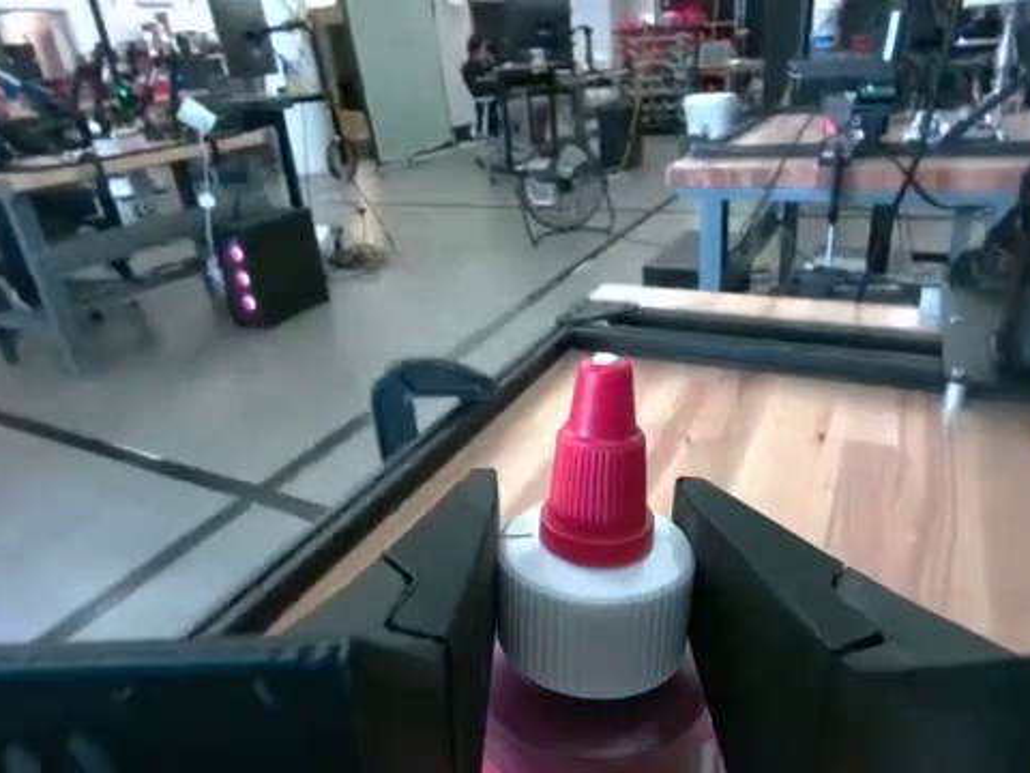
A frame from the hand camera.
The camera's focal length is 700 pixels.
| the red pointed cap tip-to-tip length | 0.026 m. |
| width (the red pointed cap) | 0.011 m. |
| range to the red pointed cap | 0.086 m. |
